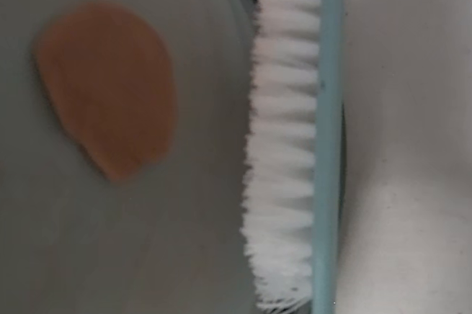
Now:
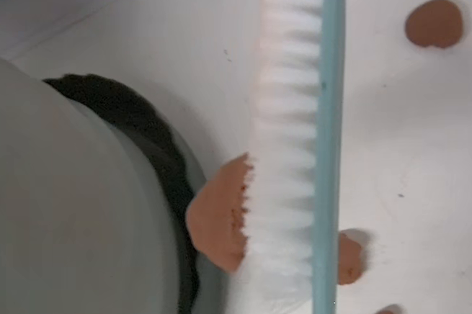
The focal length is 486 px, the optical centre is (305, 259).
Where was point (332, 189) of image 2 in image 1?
moved
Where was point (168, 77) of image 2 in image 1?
out of view
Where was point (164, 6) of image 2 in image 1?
out of view
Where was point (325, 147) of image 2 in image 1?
moved
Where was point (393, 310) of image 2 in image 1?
out of view
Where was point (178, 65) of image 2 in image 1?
out of view
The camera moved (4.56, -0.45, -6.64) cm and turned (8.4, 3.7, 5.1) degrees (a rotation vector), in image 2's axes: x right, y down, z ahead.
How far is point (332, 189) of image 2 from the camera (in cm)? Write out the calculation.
In image 1: it moved, so can't triangulate
Depth ≈ 9.0 cm
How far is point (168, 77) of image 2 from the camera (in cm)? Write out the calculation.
In image 1: out of view, so can't triangulate
Depth ≈ 27.5 cm
